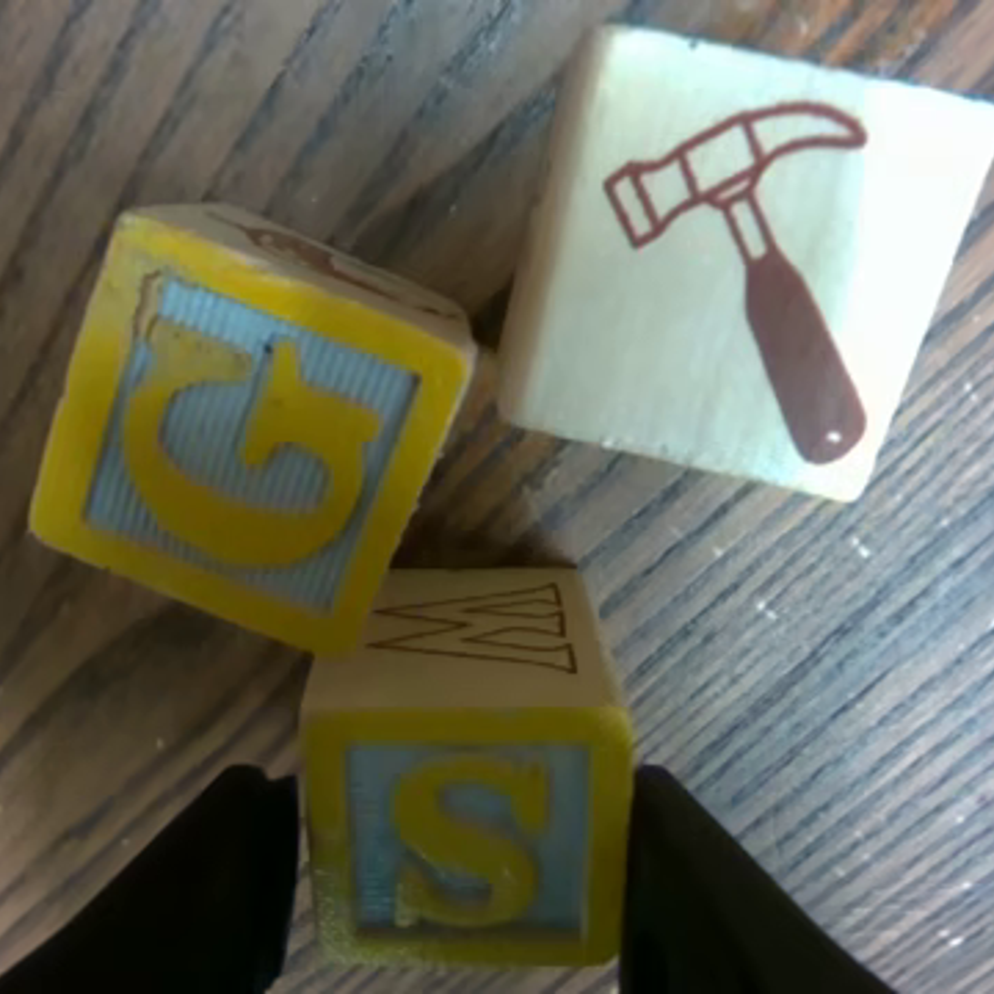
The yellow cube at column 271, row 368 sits 7.0 cm from the camera.
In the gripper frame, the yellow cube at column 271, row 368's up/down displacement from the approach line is 5.0 cm up.
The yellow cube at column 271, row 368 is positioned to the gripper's left.
